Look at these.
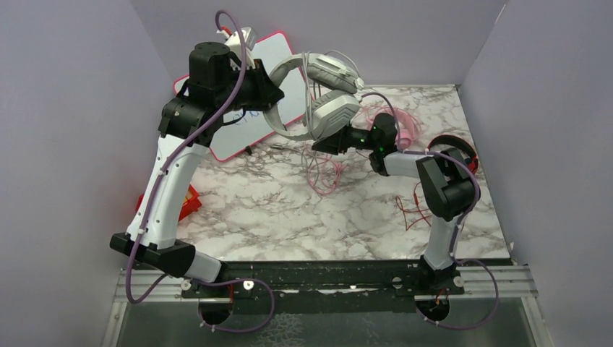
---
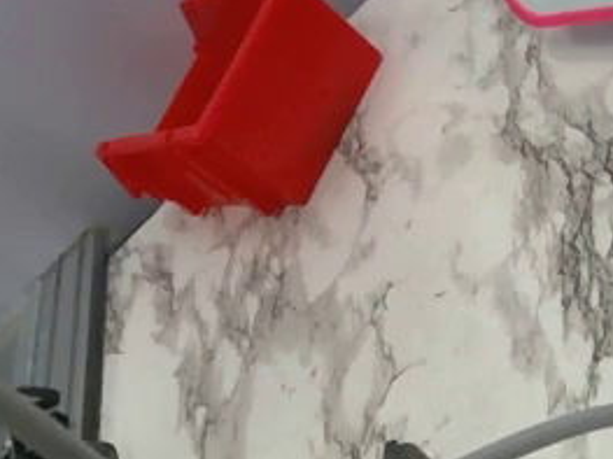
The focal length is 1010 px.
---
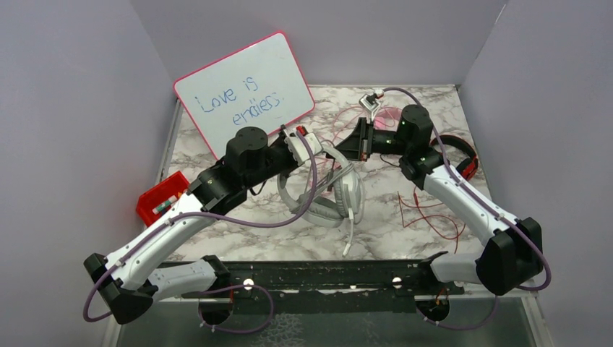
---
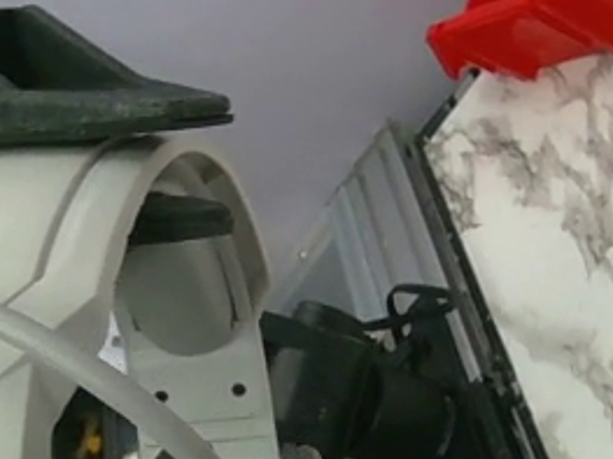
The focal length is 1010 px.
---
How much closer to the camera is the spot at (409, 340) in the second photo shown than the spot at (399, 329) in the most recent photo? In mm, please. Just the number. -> 246
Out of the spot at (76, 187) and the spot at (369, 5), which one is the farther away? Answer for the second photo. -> spot at (76, 187)
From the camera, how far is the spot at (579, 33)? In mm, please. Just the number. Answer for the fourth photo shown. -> 576
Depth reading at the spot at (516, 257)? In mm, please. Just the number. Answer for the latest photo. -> 628
